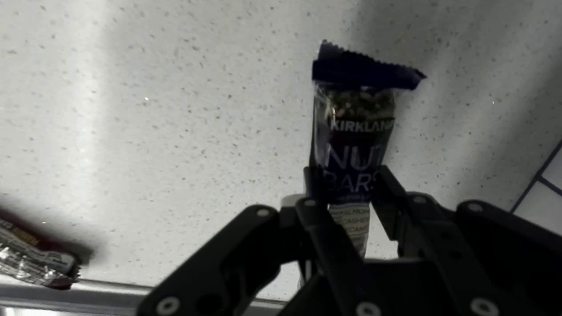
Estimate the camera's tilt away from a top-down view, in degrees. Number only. 29
